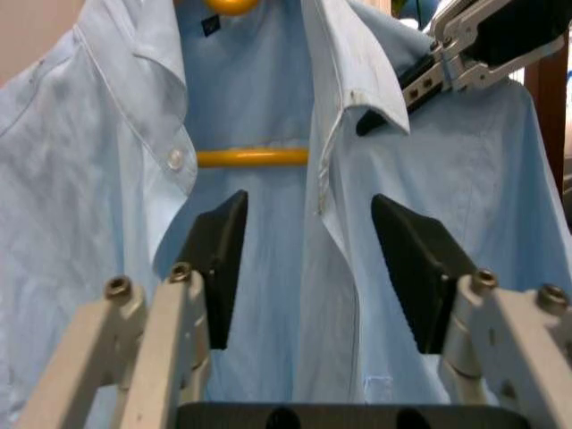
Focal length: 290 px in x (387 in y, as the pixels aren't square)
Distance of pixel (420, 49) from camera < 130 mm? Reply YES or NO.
NO.
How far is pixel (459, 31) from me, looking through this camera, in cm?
Maybe 19.0 cm.
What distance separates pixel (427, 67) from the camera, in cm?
The camera is 21.2 cm from pixel (427, 67).
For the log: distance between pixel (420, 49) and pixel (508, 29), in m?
Somewhere around 0.053 m.
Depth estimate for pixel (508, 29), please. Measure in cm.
Its depth is about 18.4 cm.
